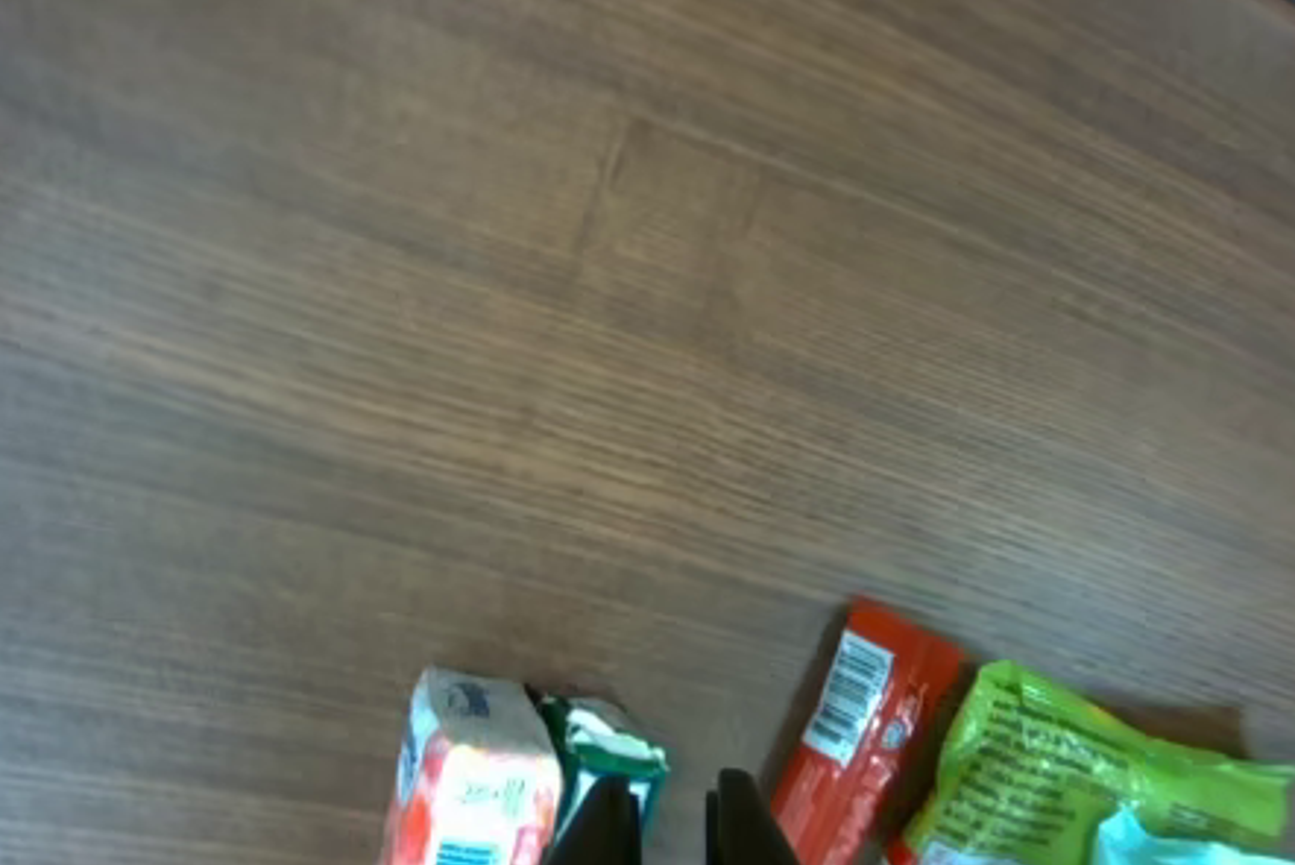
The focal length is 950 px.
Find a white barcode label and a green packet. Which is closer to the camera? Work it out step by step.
White barcode label: pixel (862, 661), depth ≈ 26.1 cm
Green packet: pixel (602, 746), depth ≈ 21.6 cm
Compare the depths: 21.6 < 26.1
Closer: green packet
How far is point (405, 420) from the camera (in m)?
0.23
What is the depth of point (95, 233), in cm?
20.5
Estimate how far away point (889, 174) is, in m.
0.26
